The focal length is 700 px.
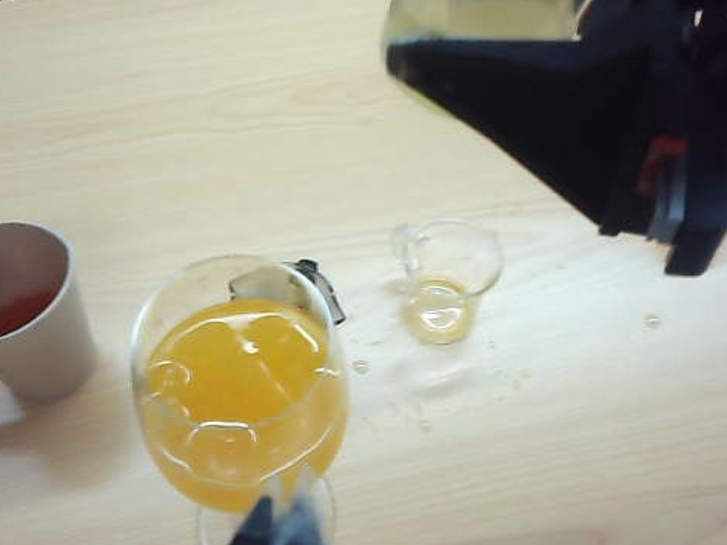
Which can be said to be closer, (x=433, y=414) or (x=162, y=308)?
(x=162, y=308)

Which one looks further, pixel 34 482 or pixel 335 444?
pixel 34 482

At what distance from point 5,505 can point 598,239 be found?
41.7cm

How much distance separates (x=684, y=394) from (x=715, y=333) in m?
0.056

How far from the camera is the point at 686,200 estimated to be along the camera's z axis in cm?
16.3

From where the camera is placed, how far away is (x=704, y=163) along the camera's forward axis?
6.63 inches

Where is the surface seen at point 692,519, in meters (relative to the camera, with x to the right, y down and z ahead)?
(0.183, 0.138, 0.402)

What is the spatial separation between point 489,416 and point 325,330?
0.718ft

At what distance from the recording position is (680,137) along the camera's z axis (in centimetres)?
17.2

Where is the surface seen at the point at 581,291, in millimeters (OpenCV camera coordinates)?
(150, 13, 487)

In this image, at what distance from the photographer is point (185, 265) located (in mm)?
481

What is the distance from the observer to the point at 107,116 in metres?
0.560

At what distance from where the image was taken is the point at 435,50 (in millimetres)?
202

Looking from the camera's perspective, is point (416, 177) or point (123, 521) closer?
point (123, 521)

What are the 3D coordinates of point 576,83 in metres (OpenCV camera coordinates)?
(0.056, -0.049, 0.183)

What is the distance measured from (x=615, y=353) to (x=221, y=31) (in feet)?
1.422

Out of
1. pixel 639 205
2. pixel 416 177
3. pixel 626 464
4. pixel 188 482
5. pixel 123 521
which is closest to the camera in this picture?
pixel 639 205

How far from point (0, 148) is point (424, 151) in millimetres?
330

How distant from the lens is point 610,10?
0.240m

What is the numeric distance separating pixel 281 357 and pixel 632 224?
12.1 cm

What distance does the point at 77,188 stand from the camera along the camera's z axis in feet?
1.691

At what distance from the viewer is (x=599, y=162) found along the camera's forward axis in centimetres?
19.3

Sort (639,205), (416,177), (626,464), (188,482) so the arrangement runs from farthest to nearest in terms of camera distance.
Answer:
(416,177)
(626,464)
(188,482)
(639,205)
